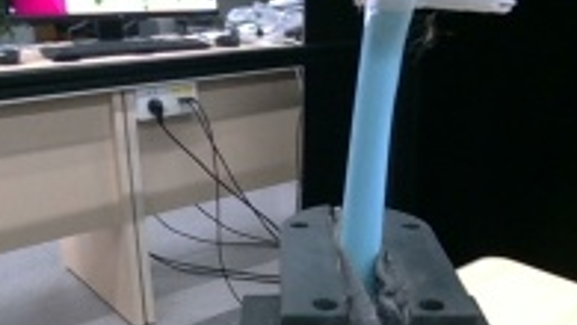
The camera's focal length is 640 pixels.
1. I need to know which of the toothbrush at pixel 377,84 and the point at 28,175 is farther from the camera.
point at 28,175
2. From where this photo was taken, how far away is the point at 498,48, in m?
1.21
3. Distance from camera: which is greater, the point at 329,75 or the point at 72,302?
point at 72,302
